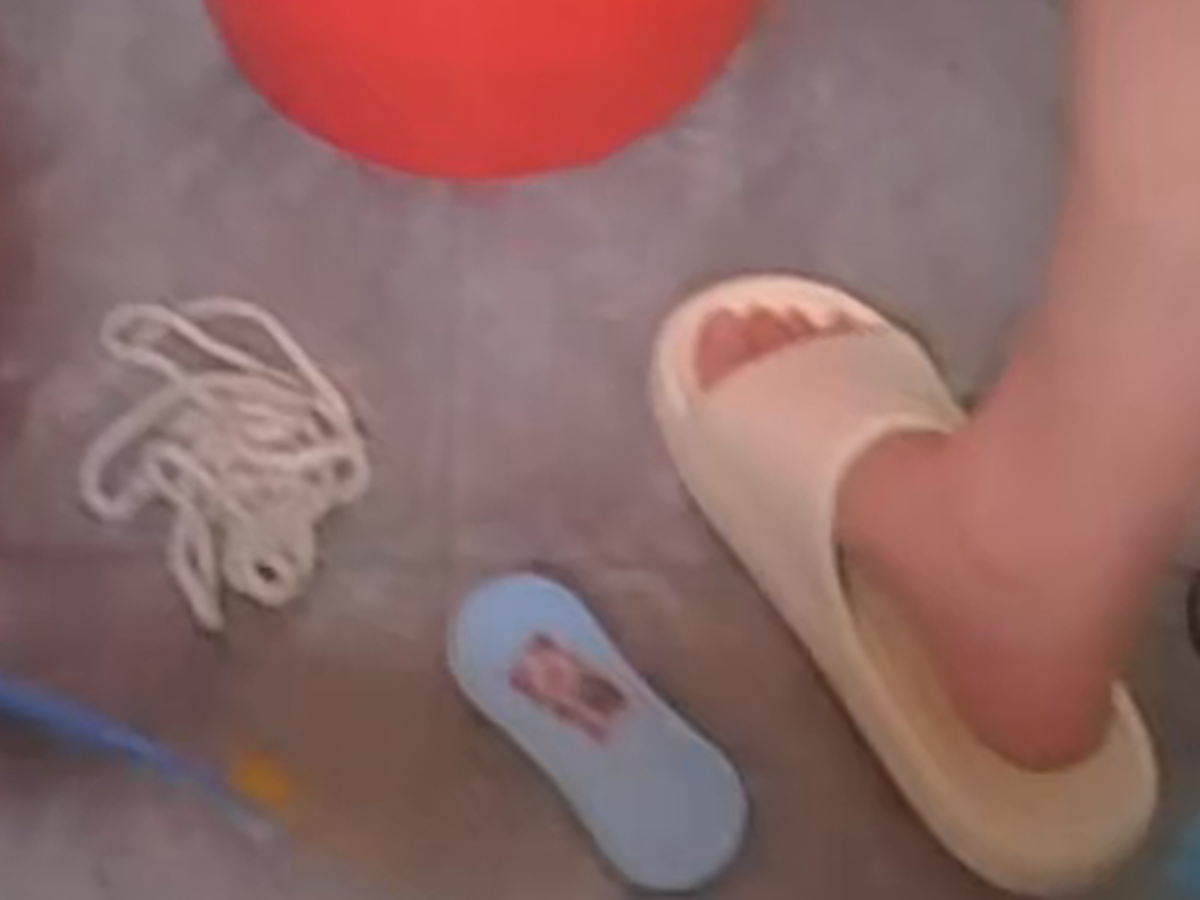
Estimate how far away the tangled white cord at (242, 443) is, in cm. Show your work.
Opposite edges: (222, 296), (220, 630)
Actual size across the line of sight ≈ 13.5 cm
Size in the image = √((222 - 220)² + (630 - 296)²) = 334 px
Focal length ≈ 1870 px
Depth = focal length × actual size / size in the image = 1870 × 13.5 / 334 = 75.6 cm
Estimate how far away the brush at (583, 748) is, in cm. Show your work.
Opposite edges: (474, 587), (722, 875)
Actual size across the line of sight ≈ 14.2 cm
Size in the image = √((722 - 474)² + (875 - 587)²) = 380 px
Depth = focal length × actual size / size in the image = 1870 × 14.2 / 380 = 69.9 cm
